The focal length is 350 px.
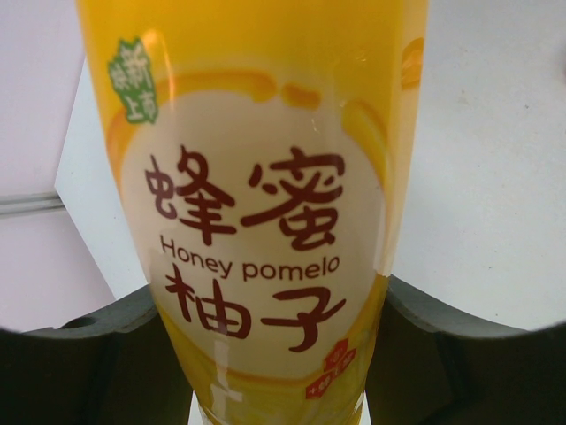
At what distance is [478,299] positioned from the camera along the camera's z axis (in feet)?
0.851

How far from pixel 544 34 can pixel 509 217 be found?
117 millimetres

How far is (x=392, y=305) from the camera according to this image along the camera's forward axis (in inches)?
3.49

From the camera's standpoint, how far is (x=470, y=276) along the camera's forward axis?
261 millimetres

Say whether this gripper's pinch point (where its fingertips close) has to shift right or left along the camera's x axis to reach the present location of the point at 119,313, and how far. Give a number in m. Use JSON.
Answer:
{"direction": "left", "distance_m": 0.038}

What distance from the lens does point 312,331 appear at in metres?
0.068

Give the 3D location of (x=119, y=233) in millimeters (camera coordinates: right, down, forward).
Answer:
(-276, 30, 571)

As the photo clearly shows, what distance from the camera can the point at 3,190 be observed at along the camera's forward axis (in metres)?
0.650

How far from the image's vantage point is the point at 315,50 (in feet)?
0.152

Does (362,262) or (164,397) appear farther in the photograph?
(164,397)

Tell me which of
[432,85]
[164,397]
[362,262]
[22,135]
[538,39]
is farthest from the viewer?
[22,135]

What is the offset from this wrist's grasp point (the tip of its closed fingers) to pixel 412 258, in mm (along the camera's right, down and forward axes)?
(106, 18, 135)

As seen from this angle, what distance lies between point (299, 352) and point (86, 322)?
0.047 m

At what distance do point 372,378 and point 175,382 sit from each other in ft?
0.195

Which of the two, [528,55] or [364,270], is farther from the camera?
[528,55]

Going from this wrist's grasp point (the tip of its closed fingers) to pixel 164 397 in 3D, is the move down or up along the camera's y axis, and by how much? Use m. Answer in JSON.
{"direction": "down", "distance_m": 0.029}

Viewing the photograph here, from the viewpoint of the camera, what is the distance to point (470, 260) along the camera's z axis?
10.20 inches

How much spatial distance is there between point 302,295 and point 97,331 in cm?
4.0

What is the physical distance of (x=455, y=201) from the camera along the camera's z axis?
25.9cm

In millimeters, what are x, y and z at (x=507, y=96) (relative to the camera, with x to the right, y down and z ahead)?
(149, -79, 230)

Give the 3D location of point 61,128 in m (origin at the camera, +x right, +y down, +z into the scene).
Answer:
(-0.411, -0.158, 0.626)

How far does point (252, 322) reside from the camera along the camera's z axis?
0.066 m

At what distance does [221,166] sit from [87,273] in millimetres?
739

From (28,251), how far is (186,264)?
0.748 metres

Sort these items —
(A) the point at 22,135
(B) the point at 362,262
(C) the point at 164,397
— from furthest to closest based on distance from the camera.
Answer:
(A) the point at 22,135
(C) the point at 164,397
(B) the point at 362,262

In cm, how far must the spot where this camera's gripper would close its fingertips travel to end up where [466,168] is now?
17.6

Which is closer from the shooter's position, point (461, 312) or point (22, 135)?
point (461, 312)
